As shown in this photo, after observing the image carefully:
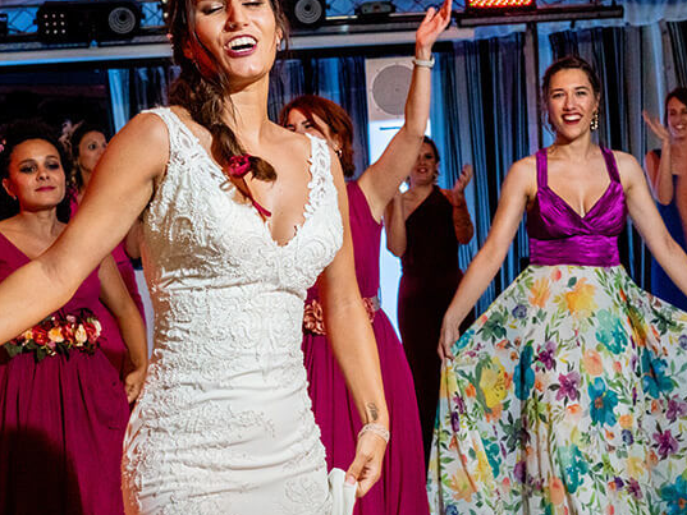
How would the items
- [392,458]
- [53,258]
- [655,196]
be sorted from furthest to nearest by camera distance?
[655,196] → [392,458] → [53,258]

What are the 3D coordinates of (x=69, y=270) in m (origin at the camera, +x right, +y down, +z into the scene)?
(-0.47, 0.02, 2.03)

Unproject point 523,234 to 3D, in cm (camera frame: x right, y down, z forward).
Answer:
(173, -22, 1123)

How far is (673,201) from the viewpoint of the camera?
596 centimetres

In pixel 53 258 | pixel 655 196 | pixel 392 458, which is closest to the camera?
pixel 53 258

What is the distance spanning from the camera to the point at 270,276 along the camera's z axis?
2.18 meters

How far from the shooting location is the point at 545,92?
441 cm

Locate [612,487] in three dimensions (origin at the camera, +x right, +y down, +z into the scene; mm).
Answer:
(961, 824, 4153)

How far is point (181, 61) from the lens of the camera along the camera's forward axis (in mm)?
2377

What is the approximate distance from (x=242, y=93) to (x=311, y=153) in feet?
0.61

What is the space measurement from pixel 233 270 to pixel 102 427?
1.87m

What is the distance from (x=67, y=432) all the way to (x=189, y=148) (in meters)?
1.85

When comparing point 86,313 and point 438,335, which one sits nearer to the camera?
point 86,313

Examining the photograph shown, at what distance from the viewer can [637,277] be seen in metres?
10.3

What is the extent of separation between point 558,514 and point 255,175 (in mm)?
2427

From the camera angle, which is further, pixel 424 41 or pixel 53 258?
pixel 424 41

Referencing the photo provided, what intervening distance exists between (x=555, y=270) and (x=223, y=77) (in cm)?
227

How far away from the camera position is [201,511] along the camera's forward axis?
6.53 ft

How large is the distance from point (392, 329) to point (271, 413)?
6.87 ft

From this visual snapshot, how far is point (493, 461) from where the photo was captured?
4317 millimetres

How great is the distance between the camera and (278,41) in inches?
96.0

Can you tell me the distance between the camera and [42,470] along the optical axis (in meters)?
3.65

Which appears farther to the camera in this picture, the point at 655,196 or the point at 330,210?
the point at 655,196
